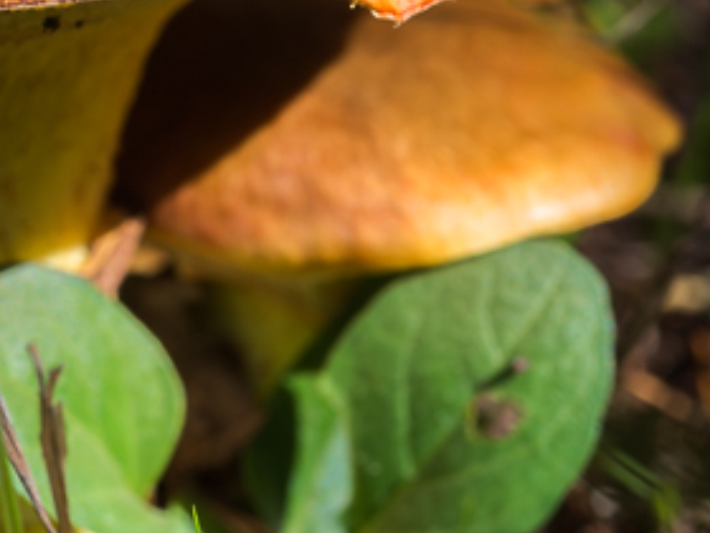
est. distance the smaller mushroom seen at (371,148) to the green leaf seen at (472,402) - 1.2 inches
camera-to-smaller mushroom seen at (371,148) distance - 8.0 inches
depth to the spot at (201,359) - 9.5 inches
